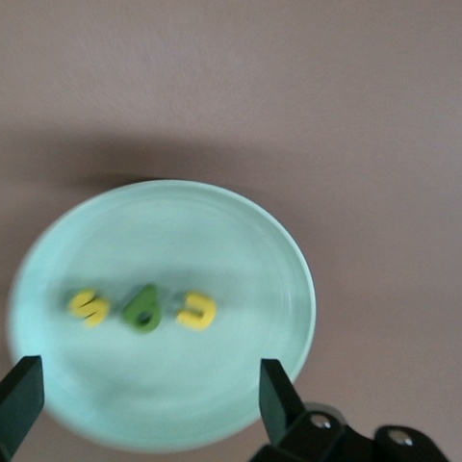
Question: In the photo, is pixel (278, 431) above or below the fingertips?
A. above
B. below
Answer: B

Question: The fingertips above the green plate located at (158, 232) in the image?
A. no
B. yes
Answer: A

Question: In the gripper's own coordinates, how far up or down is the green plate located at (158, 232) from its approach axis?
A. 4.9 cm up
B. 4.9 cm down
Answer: A

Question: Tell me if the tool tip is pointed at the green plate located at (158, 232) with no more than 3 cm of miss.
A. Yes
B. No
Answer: B

